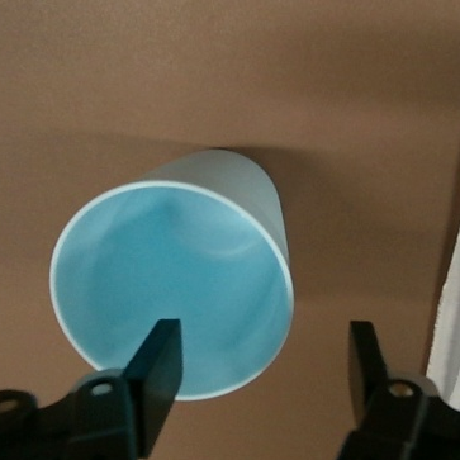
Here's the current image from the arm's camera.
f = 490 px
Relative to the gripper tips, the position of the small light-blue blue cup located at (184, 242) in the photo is higher.
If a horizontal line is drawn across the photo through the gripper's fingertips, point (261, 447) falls below it.
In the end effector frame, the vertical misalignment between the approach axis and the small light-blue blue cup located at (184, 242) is 1.0 in up.
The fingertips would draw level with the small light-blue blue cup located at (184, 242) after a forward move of 2.8 in.
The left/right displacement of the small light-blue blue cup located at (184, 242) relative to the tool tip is 1.6 in left.
